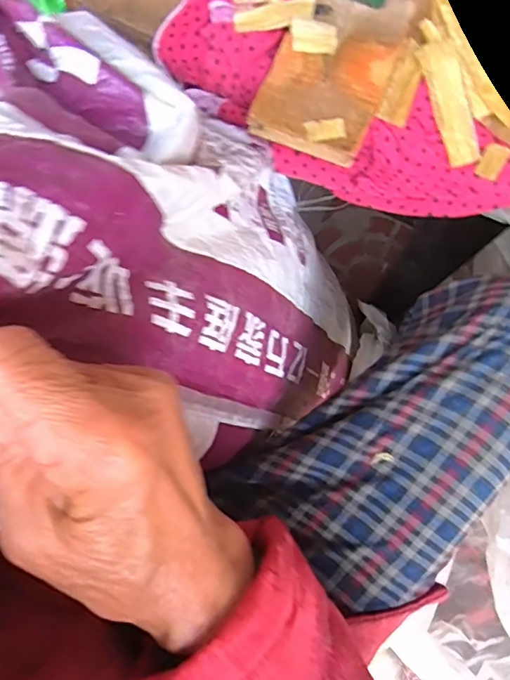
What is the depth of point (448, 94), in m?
0.34
